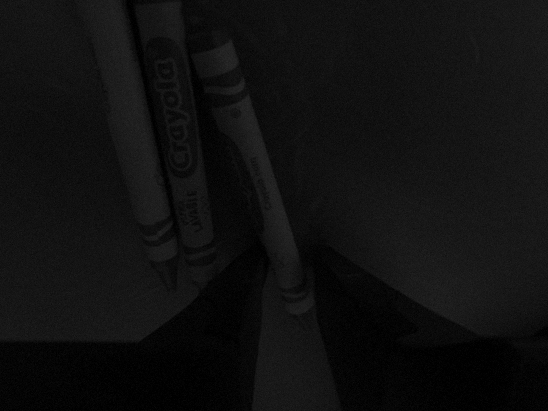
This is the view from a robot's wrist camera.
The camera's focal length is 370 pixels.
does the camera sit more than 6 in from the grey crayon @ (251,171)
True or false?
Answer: False
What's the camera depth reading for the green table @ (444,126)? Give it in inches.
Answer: Approx. 3.9 in
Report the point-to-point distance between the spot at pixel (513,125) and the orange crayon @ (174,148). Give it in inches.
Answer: Approx. 3.6 in
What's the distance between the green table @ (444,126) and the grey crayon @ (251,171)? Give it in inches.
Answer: Approx. 2.1 in
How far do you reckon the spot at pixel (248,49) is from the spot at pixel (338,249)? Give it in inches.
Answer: Approx. 2.5 in
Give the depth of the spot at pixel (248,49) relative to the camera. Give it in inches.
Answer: Approx. 3.2 in
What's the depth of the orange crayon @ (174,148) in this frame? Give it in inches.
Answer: Approx. 3.2 in
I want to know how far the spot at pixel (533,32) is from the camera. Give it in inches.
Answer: Approx. 3.6 in
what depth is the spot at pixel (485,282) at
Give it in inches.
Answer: Approx. 5.3 in
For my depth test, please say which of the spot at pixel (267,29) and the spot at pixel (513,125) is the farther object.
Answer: The spot at pixel (513,125)
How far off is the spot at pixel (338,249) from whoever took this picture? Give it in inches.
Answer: Approx. 4.5 in
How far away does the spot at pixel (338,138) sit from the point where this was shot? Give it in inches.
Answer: Approx. 3.8 in
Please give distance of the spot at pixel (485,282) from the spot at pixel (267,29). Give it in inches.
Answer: Approx. 4.5 in
